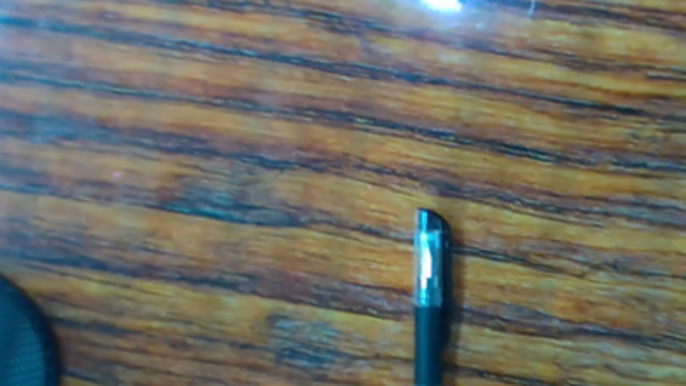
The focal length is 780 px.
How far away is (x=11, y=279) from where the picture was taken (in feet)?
1.021

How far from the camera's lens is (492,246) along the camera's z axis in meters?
0.291

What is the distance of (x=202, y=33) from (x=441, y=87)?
0.309 feet

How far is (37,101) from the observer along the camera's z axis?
316 millimetres

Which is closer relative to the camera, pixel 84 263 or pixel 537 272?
pixel 537 272

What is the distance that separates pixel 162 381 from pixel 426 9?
0.567 feet

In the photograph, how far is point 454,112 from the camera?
29.7 cm

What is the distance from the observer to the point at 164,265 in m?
0.305

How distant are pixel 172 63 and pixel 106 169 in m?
0.048

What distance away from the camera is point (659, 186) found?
28.5cm

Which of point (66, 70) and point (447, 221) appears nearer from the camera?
point (447, 221)

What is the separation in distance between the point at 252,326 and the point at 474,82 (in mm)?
125

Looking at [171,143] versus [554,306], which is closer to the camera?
[554,306]

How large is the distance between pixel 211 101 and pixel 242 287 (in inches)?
2.84

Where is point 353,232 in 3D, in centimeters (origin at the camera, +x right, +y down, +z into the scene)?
(0.4, 1.5, 29.7)

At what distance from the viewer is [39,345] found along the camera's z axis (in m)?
0.300

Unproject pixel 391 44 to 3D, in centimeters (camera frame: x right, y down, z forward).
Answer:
(1.9, -5.7, 30.2)

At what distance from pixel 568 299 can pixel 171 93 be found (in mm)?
170

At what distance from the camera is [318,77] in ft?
0.998

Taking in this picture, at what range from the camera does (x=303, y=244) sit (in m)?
0.299

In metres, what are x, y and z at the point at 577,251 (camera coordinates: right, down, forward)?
(0.088, 0.022, 0.287)
